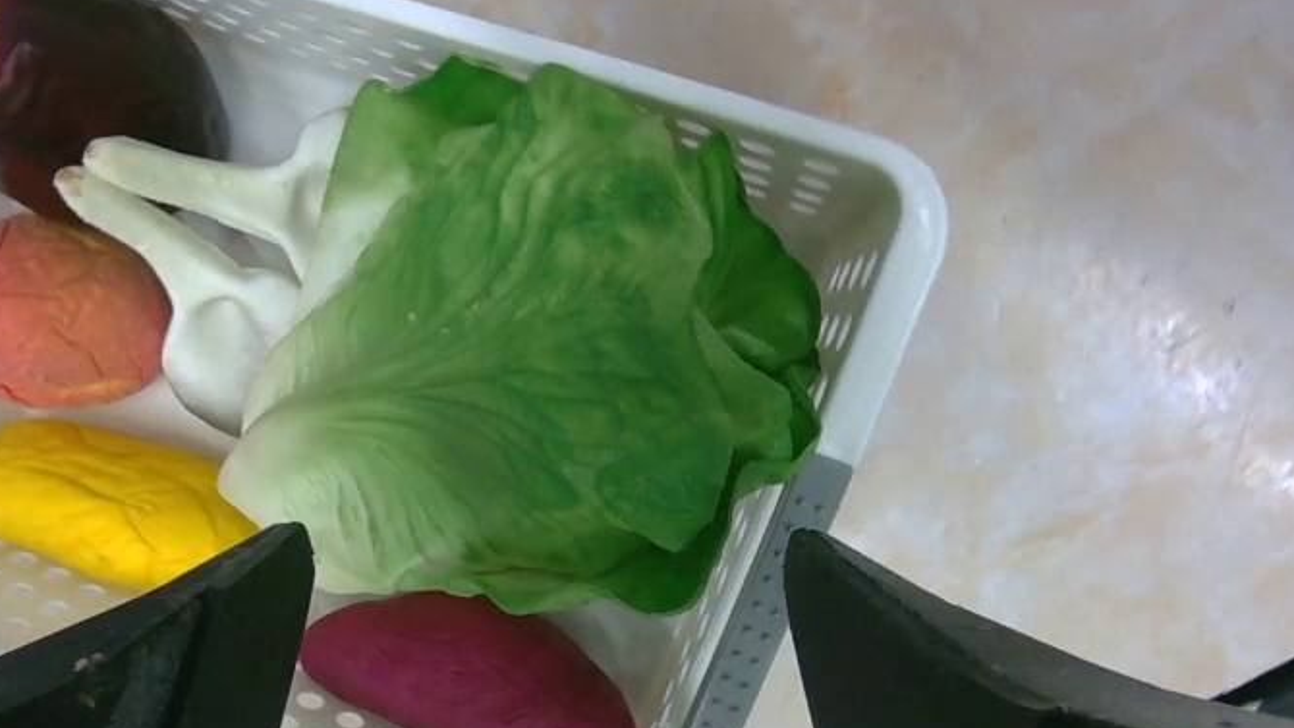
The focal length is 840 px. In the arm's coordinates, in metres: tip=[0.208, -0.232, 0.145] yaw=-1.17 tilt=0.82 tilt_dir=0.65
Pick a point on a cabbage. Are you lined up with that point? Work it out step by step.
Cabbage: pixel (530, 400)
Spot straight below the gripper: (568, 530)
Offset right in the image ≈ -0.007 m
Offset up in the image ≈ 0.026 m
Image right, in the arm's axes = (cos(yaw), sin(yaw)) = (cos(-1.17), sin(-1.17)) = (0.390, -0.921)
Image up, in the arm's axes = (-sin(yaw), cos(yaw)) = (0.921, 0.390)
Move = offset right · image right + offset up · image up = -0.007 · (0.390, -0.921) + 0.026 · (0.921, 0.390) = (0.021, 0.017) m
Target = tip + move = (0.208, -0.232) + (0.021, 0.017) = (0.229, -0.215) m
Distance to move = √(0.021² + 0.017²) = 0.027 m
Lined up (within 0.02 m)? 0.027 ≥ 0.02, so no
